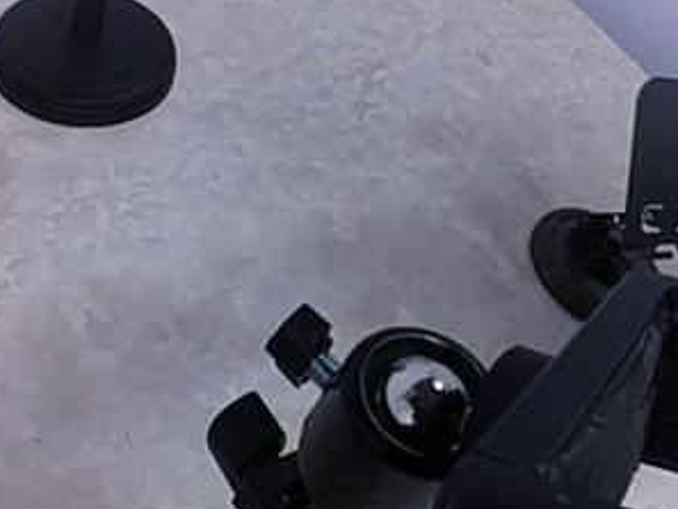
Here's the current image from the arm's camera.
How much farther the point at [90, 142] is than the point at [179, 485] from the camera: 10.0cm.
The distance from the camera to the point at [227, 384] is 35.2cm.
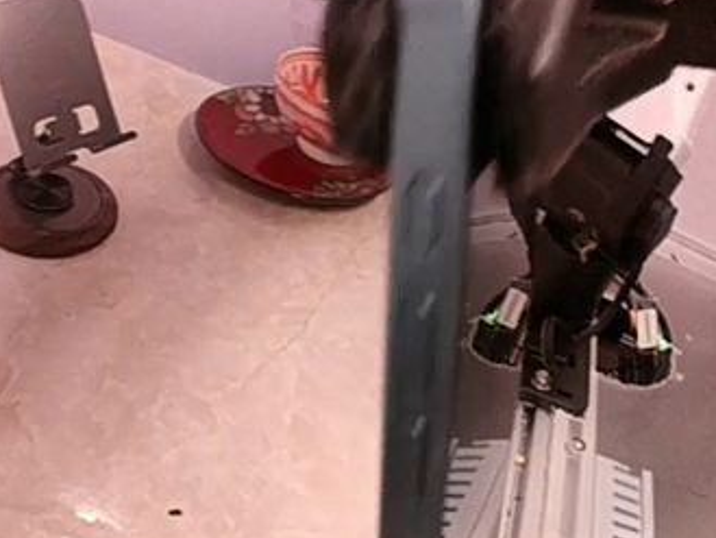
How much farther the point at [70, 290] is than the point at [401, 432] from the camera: 32.8cm.
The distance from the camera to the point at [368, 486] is 36.9cm.
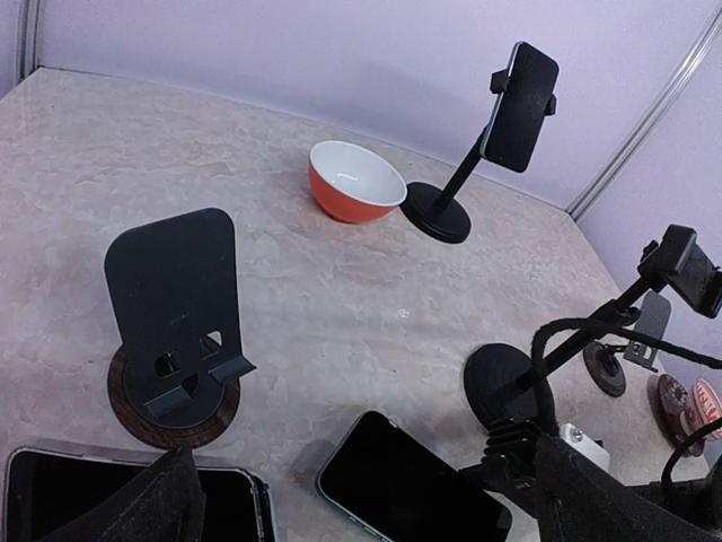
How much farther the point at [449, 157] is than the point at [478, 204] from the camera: 9.8cm.
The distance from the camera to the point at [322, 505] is 23.2cm.
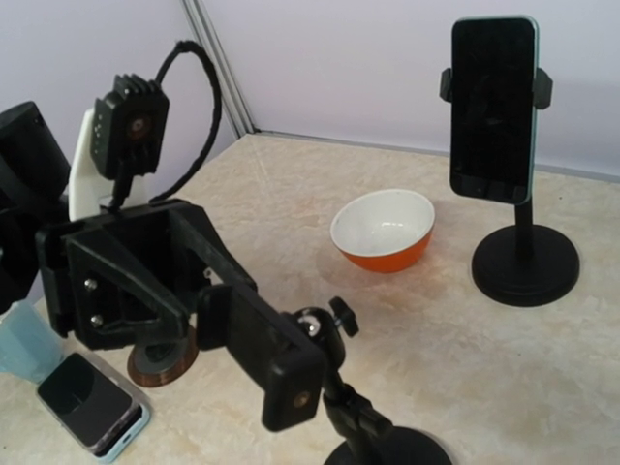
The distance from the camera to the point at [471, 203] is 60.5cm.
